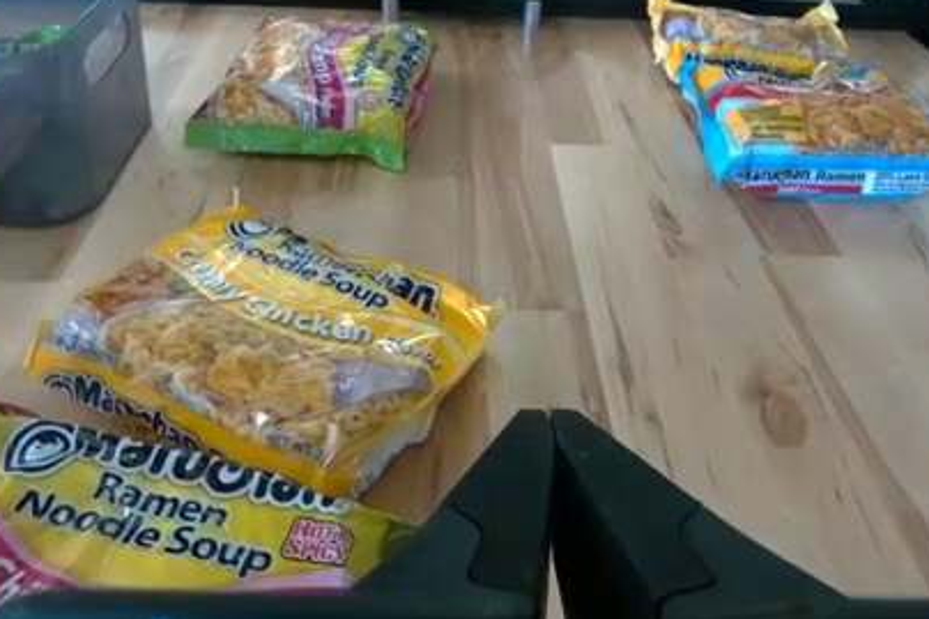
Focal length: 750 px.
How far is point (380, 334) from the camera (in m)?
0.259
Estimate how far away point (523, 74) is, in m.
0.497
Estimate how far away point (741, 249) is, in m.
0.359
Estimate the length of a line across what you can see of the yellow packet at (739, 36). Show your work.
Real size ≈ 12.8 cm
Endpoints: (654, 36), (842, 36)
Apparent size = 842 − 654 = 188 px
